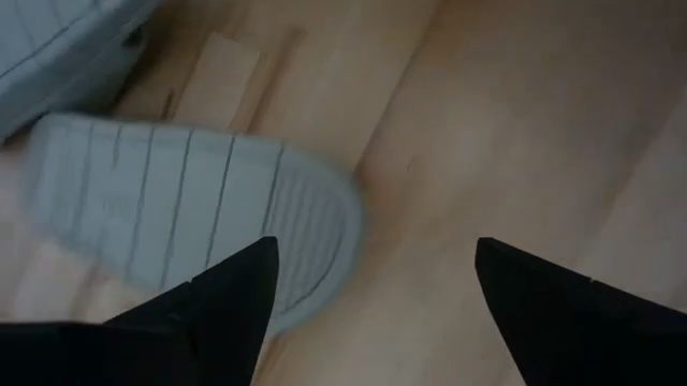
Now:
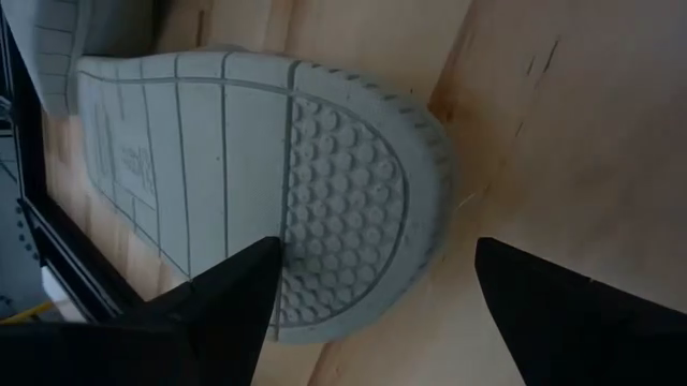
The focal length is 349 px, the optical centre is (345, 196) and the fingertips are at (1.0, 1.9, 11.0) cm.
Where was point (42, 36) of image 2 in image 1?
[14, 92]
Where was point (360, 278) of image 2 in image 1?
[308, 281]
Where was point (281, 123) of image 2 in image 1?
[268, 185]
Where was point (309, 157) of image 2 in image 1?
[284, 208]
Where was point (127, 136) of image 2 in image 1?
[112, 184]
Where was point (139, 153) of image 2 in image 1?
[126, 198]
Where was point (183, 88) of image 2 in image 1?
[193, 156]
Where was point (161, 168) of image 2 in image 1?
[153, 211]
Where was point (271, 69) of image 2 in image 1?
[266, 150]
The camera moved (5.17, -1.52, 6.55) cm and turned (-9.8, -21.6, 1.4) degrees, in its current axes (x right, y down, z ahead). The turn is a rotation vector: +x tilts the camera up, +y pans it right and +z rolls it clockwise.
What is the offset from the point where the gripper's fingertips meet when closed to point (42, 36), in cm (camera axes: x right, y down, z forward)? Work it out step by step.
In image 1: (14, 92)
Lens distortion: small
With the camera's turn undone = (14, 92) rotated by (9.8, 21.6, -1.4) degrees = (192, 61)
Disparity in x = 192 - 42 = 150 px
Pixels from centre = 192 - 345 = -153 px
Depth = (focal length · move right - pixels from centre · move ahead) / disparity = (349 · 5.17 - (-153) · 6.55) / 150 = (1804.33 - (-1002.15)) / 150 = 2806.48 / 150 = 18.7 cm
Right of the camera ≈ -16.5 cm
Down from the camera ≈ -8.7 cm
From the fingertips = (right, down, depth) - fingertips = (-16.5, -8.7, 18.7) - (1.0, 1.9, 11.0) = (-17.5, -10.6, 7.7) cm
Between the fingers? no
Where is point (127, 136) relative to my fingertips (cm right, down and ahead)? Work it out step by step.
In image 1: (112, 184)
Lens distortion: small
With the camera's turn undone = (112, 184) rotated by (9.8, 21.6, -1.4) degrees = (267, 133)
Disparity in x = 267 - 127 = 140 px
Pixels from centre = 267 - 345 = -78 px
Depth = (focal length · move right - pixels from centre · move ahead) / disparity = (349 · 5.17 - (-78) · 6.55) / 140 = (1804.33 - (-510.9)) / 140 = 2315.23 / 140 = 16.5 cm
Right of the camera ≈ -10.5 cm
Down from the camera ≈ -2.9 cm
From the fingertips = (right, down, depth) - fingertips = (-10.5, -2.9, 16.5) - (1.0, 1.9, 11.0) = (-11.5, -4.8, 5.5) cm
Between the fingers? no
